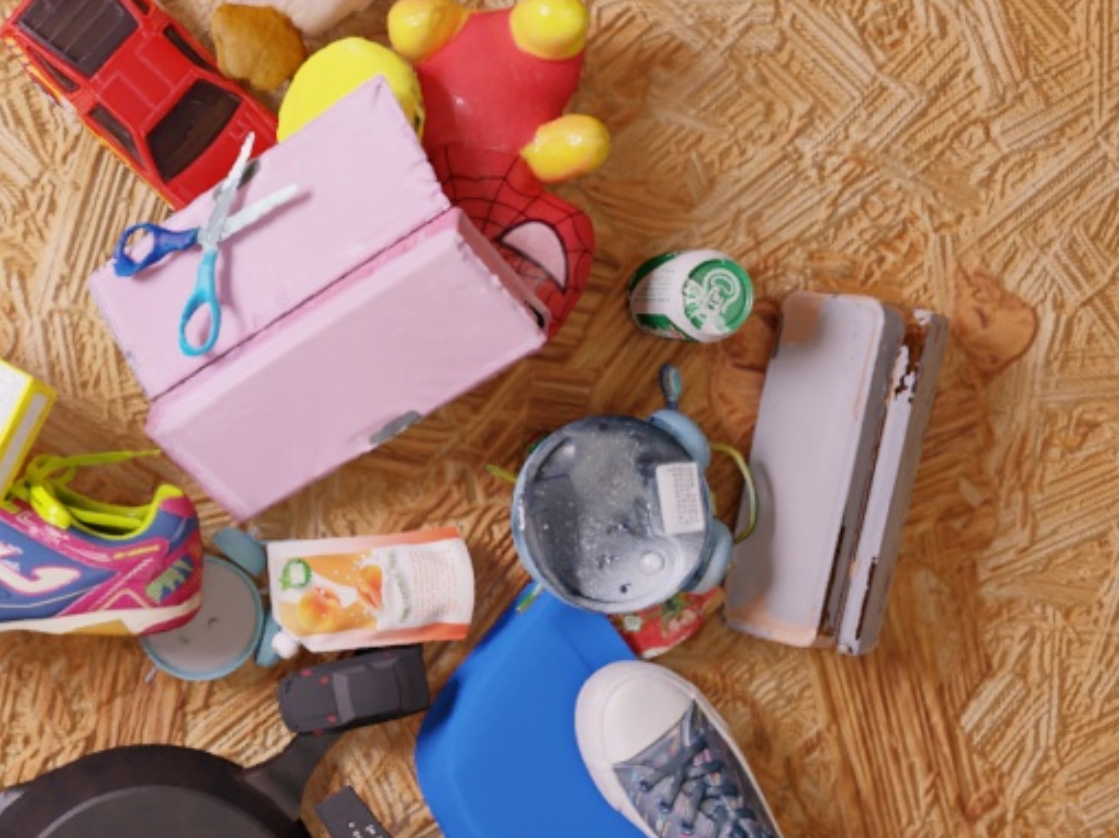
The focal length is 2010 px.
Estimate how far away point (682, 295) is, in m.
1.159
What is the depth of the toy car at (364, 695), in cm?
119.3
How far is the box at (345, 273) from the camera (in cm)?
111.9
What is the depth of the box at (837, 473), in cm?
123.8
